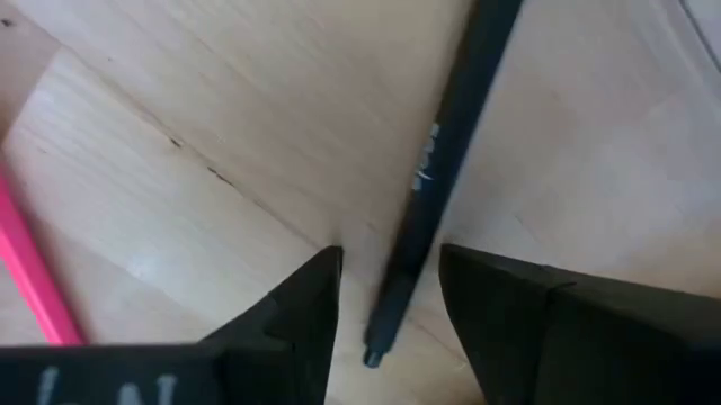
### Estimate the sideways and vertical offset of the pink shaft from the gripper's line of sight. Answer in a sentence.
To face the pink shaft head-on, the hand should translate 10.4 cm to the left and 0.6 cm up.

